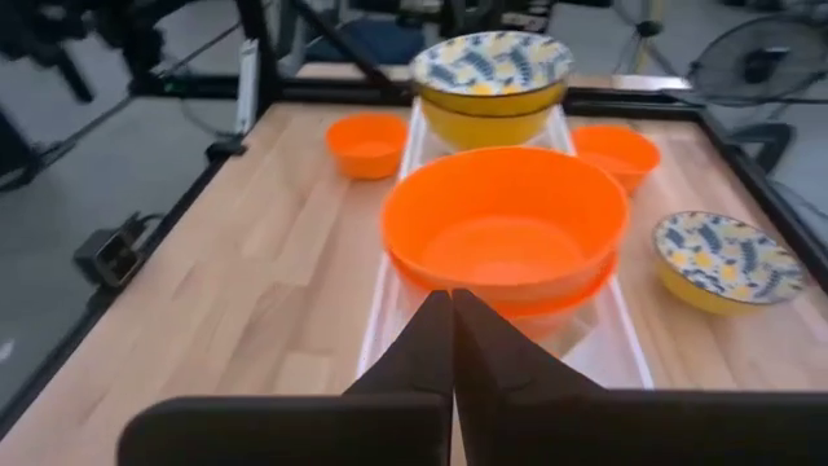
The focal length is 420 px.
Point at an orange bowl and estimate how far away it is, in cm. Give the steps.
Pixel: (611, 146)
Edge pixels: (582, 127), (647, 171)
Size in the image = sqrt((647 - 582)^2 + (171 - 127)^2) = 78 px
Physical size ≈ 10.5 cm
Depth = focal length * physical size / size in the image = 420 * 10.5 / 78 = 56.5 cm
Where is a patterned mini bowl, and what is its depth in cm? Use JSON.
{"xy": [493, 73], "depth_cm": 36.7}
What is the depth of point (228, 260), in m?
0.465
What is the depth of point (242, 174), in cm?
59.0
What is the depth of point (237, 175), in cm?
58.8
